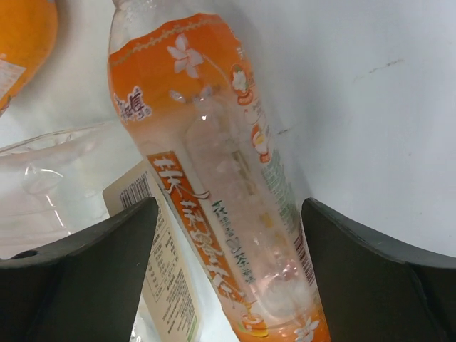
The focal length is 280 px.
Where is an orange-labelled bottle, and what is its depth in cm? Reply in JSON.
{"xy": [214, 142], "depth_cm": 11.0}
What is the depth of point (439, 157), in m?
0.15
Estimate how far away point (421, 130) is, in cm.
14.4
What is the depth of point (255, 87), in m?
0.12
